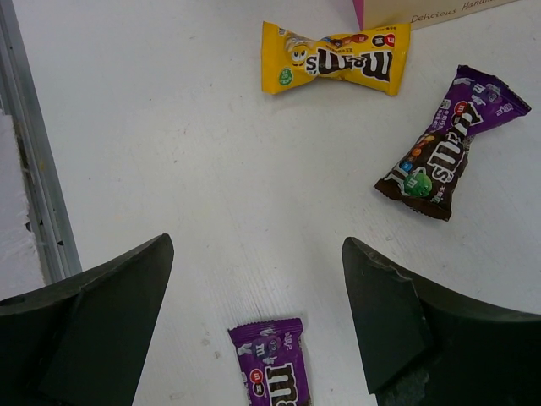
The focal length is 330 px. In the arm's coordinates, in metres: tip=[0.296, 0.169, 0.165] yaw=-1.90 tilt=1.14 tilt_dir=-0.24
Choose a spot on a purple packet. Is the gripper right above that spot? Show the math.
Purple packet: pixel (269, 353)
Going straight down, the gripper lands at: (295, 268)
Gap right in the picture ~ -0.019 m
Gap up in the picture ~ -0.068 m
Picture right, in the arm's axes = (cos(yaw), sin(yaw)) = (cos(-1.90), sin(-1.90)) = (-0.323, -0.946)
Picture up, in the arm's axes = (-sin(yaw), cos(yaw)) = (0.946, -0.323)
Move = gap right * picture right + gap up * picture up = -0.019 * (-0.323, -0.946) + (-0.068) * (0.946, -0.323) = (-0.058, 0.040) m
New position = tip + move = (0.296, 0.169) + (-0.058, 0.040) = (0.238, 0.209) m
Length of the move = sqrt((-0.058)**2 + 0.040**2) = 0.070 m
Lined up (within 0.02 m)? 0.070 >= 0.02, so no
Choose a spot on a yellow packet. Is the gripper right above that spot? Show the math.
Yellow packet: pixel (368, 58)
Going straight down, the gripper lands at: (295, 268)
Gap right in the picture ~ 0.070 m
Gap up in the picture ~ 0.180 m
Picture right, in the arm's axes = (cos(yaw), sin(yaw)) = (cos(-1.90), sin(-1.90)) = (-0.323, -0.946)
Picture up, in the arm's axes = (-sin(yaw), cos(yaw)) = (0.946, -0.323)
Move = gap right * picture right + gap up * picture up = 0.070 * (-0.323, -0.946) + 0.180 * (0.946, -0.323) = (0.148, -0.124) m
New position = tip + move = (0.296, 0.169) + (0.148, -0.124) = (0.444, 0.045) m
Length of the move = sqrt(0.148**2 + (-0.124)**2) = 0.193 m
Lined up (within 0.02 m)? 0.193 >= 0.02, so no
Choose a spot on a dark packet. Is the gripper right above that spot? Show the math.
Dark packet: pixel (479, 103)
Going straight down, the gripper lands at: (295, 268)
Gap right in the picture ~ 0.146 m
Gap up in the picture ~ 0.119 m
Picture right, in the arm's axes = (cos(yaw), sin(yaw)) = (cos(-1.90), sin(-1.90)) = (-0.323, -0.946)
Picture up, in the arm's axes = (-sin(yaw), cos(yaw)) = (0.946, -0.323)
Move = gap right * picture right + gap up * picture up = 0.146 * (-0.323, -0.946) + 0.119 * (0.946, -0.323) = (0.065, -0.177) m
New position = tip + move = (0.296, 0.169) + (0.065, -0.177) = (0.361, -0.008) m
Length of the move = sqrt(0.065**2 + (-0.177)**2) = 0.189 m
Lined up (within 0.02 m)? 0.189 >= 0.02, so no
